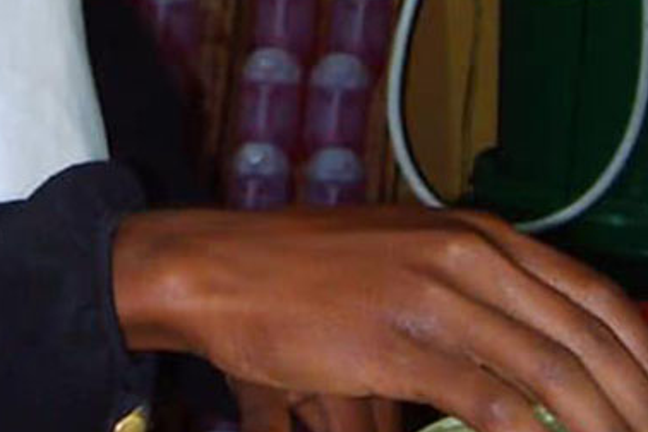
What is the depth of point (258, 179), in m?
2.803
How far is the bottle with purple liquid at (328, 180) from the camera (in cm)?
278.3
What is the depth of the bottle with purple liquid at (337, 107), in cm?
281.8
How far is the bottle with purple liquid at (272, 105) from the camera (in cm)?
282.4
